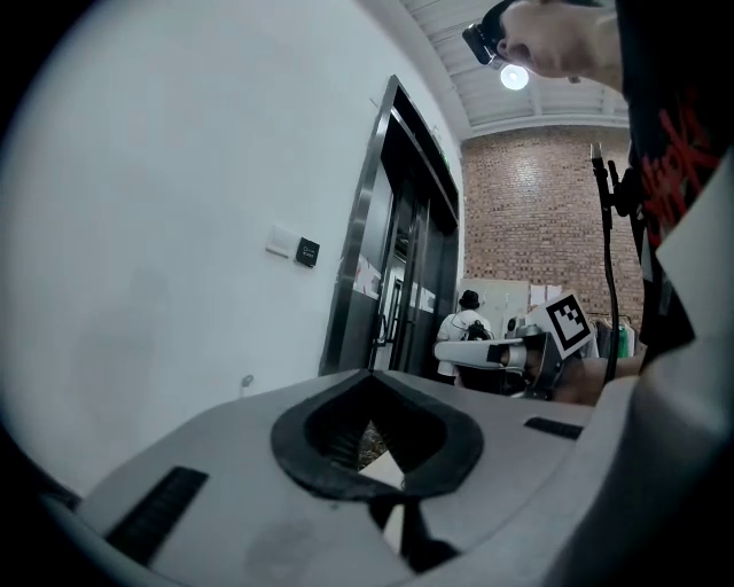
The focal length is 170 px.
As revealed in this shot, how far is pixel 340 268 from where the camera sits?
71.6cm

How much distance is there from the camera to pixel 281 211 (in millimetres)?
517

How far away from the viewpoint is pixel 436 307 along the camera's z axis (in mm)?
2191

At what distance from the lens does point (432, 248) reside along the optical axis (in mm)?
2010

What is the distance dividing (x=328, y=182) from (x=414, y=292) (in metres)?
1.252

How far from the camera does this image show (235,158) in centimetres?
36.5

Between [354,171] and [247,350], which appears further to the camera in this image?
[354,171]

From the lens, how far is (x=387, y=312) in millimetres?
1423

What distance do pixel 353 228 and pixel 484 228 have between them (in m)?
2.796

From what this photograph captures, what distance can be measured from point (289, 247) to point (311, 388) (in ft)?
1.850

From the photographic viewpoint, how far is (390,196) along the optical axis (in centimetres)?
131.7

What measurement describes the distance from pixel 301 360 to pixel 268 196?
585mm

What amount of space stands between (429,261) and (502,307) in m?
1.392

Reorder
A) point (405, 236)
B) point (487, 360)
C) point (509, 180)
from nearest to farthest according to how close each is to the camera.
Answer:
point (487, 360) < point (405, 236) < point (509, 180)

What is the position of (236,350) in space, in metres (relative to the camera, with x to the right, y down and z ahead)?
(-0.388, 0.172, 0.425)

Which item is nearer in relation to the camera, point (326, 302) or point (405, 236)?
point (326, 302)

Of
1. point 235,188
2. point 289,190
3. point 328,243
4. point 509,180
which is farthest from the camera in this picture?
point 509,180

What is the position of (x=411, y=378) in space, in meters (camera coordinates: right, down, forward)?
(0.025, 0.051, 0.094)

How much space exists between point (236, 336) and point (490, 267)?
3054mm

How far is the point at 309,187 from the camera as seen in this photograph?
22.95 inches

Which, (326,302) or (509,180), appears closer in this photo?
(326,302)

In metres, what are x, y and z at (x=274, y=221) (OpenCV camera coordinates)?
(-0.306, -0.230, 0.503)

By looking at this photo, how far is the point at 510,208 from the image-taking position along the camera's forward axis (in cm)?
226.7
